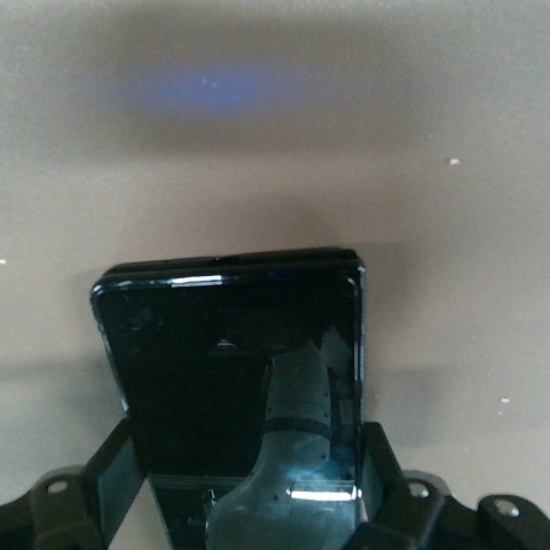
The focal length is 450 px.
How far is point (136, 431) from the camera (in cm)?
13.5
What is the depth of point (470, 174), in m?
0.110
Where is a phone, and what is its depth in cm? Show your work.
Position in the image: (234, 352)
Edge pixels: (123, 399), (361, 399)
Size in pixels = 361 - 123 = 238 px
Physical size ≈ 7.0 cm
Distance from the camera = focal length × physical size / size in pixels = 450 × 7.0 / 238 = 13.2 cm
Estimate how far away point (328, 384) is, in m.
0.126
